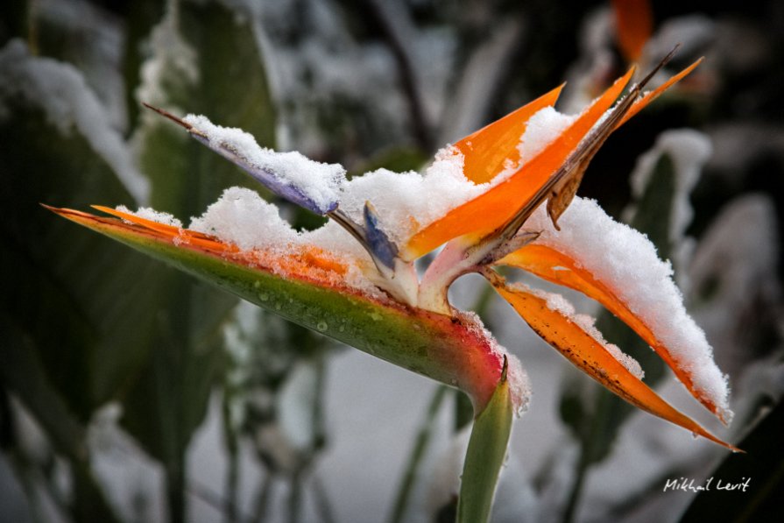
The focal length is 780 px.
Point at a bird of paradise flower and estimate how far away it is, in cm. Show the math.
Position in the image: (469, 241)
Endpoints: (54, 209), (701, 330)
Size in pixels = sqrt((701 - 54)**2 + (330 - 209)**2) = 658 px
True size ~ 24.2 cm
Depth = focal length * true size / size in pixels = 780 * 24.2 / 658 = 28.7 cm
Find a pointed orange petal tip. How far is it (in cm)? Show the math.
Position in the image: (595, 358)
Endpoints: (491, 281), (740, 451)
Size in pixels = sqrt((740 - 491)**2 + (451 - 281)**2) = 301 px
True size ~ 10.7 cm
Depth = focal length * true size / size in pixels = 780 * 10.7 / 301 = 27.7 cm
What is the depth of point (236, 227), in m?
0.291
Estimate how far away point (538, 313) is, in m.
0.284
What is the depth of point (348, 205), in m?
0.293
